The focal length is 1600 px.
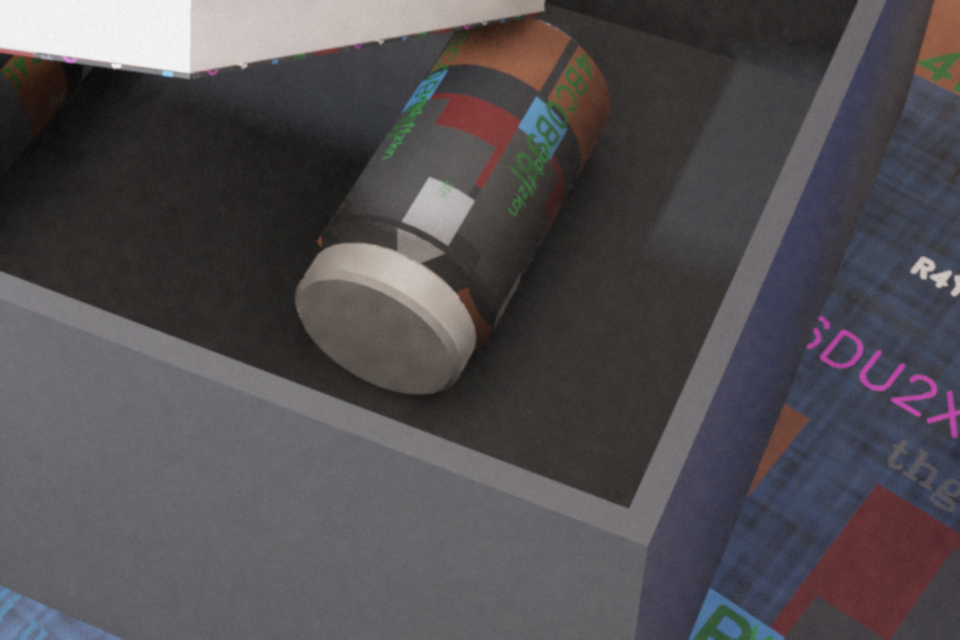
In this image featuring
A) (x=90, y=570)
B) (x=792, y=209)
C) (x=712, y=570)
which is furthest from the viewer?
(x=712, y=570)

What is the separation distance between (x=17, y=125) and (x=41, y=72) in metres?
0.020

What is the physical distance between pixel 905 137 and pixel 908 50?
0.077 meters

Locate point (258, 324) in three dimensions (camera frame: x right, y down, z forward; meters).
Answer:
(-0.073, 0.001, 0.528)

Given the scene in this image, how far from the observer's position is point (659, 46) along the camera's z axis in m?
0.603

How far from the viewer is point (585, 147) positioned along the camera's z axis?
1.731ft

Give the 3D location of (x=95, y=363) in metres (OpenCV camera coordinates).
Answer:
(-0.080, 0.009, 0.330)

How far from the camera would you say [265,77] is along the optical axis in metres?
0.596

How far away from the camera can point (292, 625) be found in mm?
398

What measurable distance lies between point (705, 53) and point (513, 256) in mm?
154

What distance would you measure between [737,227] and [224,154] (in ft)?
0.604

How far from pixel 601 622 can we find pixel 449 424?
187 millimetres

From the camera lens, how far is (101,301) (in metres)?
0.535

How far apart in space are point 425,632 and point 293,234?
21.8cm

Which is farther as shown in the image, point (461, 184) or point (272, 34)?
point (461, 184)

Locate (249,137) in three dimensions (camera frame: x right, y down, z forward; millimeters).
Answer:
(-84, -66, 578)

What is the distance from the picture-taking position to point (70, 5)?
359 millimetres

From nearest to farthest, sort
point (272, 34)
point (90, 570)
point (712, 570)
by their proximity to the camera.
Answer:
point (272, 34) < point (90, 570) < point (712, 570)

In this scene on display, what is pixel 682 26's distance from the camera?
597 mm

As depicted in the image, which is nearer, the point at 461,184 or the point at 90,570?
the point at 90,570

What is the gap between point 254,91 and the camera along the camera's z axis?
0.592 meters

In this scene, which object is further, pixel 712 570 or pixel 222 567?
pixel 712 570

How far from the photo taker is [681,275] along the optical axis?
0.538 meters
